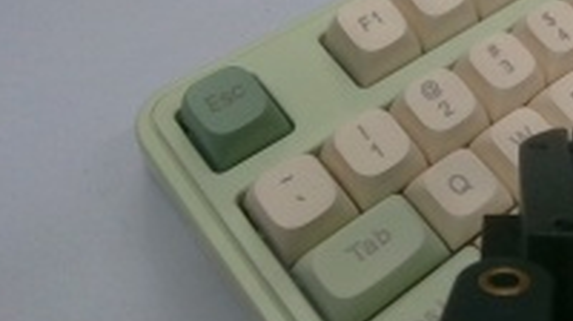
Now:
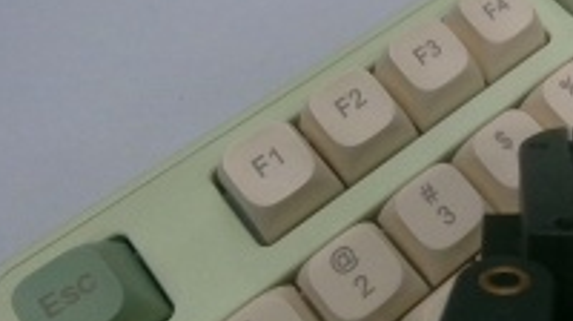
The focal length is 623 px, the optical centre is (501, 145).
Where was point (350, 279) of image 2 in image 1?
[436, 103]
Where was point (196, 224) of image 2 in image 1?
[310, 70]
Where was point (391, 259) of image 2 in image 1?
[466, 93]
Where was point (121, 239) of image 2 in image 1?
[252, 77]
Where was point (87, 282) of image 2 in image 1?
[239, 90]
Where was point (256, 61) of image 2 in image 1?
out of view
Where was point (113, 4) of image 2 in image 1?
out of view
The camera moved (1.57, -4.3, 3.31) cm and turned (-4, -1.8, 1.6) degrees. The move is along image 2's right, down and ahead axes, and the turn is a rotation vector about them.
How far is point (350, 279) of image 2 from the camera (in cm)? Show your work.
In image 1: (436, 103)
Lens distortion: small
Corrected for the turn = (436, 103) rotated by (4, 1.8, -1.6) degrees = (454, 61)
Parallax in y = 61 − 279 = -218 px
Pixels from centre = 61 − 145 = -84 px
Depth = (focal length × move down − pixels from centre × move ahead) ÷ parallax = (623 × (-4.3) − (-84) × 3.31) ÷ (-218) = (-2678.9 − (-278.04)) ÷ (-218) = -2400.86 ÷ (-218) = 11.0 cm
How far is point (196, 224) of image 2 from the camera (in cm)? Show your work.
In image 1: (310, 70)
Lens distortion: small
Corrected for the turn = (310, 70) rotated by (4, 1.8, -1.6) degrees = (327, 31)
Parallax in y = 31 − 224 = -193 px
Pixels from centre = 31 − 145 = -114 px
Depth = (focal length × move down − pixels from centre × move ahead) ÷ parallax = (623 × (-4.3) − (-114) × 3.31) ÷ (-193) = (-2678.9 − (-377.34)) ÷ (-193) = -2301.56 ÷ (-193) = 11.9 cm
